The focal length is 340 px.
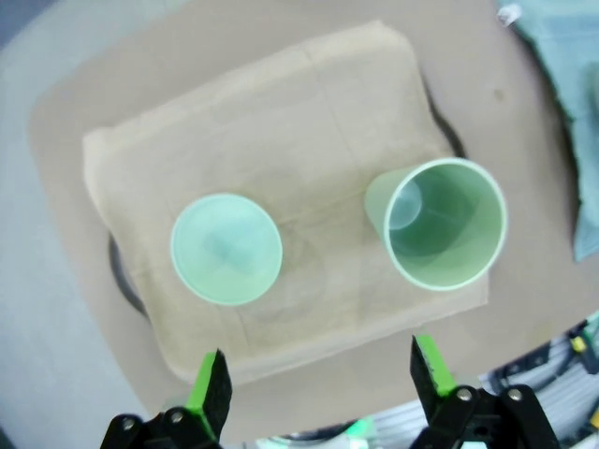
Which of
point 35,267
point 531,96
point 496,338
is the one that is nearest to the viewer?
point 531,96

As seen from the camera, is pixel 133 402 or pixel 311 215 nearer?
pixel 311 215

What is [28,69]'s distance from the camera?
358 mm

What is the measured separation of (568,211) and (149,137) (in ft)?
1.76

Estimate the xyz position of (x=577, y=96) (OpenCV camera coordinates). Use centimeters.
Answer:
(36.6, -17.5, 31.3)

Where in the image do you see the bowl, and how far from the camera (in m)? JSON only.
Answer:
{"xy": [225, 248], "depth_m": 0.370}

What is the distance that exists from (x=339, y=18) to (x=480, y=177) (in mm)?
252

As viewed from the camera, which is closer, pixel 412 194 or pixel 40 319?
pixel 412 194

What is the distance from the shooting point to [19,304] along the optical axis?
1.38 metres

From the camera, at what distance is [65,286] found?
4.373ft

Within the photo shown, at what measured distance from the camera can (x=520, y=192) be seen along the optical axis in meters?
0.35

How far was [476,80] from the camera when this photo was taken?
1.091ft

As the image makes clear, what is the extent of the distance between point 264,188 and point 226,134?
0.241 feet

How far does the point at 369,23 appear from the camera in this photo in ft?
1.08

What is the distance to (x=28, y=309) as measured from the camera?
1.38 metres

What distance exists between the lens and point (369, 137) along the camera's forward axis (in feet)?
1.14

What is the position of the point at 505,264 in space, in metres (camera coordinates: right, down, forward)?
(0.259, 0.043, 0.370)

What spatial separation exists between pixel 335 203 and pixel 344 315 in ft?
0.42
